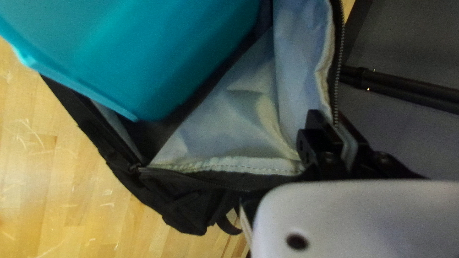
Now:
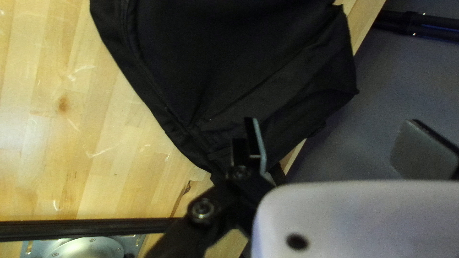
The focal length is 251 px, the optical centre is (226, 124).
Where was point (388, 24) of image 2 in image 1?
[345, 77]
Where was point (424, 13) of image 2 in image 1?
[374, 70]
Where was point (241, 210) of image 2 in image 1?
on the gripper
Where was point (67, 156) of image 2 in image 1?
out of view
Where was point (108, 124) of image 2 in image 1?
[47, 229]
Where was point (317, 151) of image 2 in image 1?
hidden
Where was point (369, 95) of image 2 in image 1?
hidden
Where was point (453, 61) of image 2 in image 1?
[406, 119]
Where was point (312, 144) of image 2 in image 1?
hidden
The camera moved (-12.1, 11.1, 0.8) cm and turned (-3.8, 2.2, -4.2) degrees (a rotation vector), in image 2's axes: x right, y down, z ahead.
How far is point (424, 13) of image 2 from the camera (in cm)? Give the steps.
Match in image 1: (374, 70)
Lens distortion: small
Without the rotation = (374, 70) rotated by (3.8, -2.2, 4.2) degrees = (367, 64)
Disparity in x = 367 − 424 = -57 px
Pixels from centre = 367 − 226 = 141 px
Depth = (focal length × move right − pixels from centre × move ahead) / disparity = (251 × (-12.1) − 141 × 0.8) / (-57) = (-3037.1 − 112.8) / (-57) = -3149.9 / (-57) = 55.3 cm
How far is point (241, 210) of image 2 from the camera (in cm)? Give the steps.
Match in image 1: it moves with the camera, so can't triangulate
Depth ≈ 10.5 cm
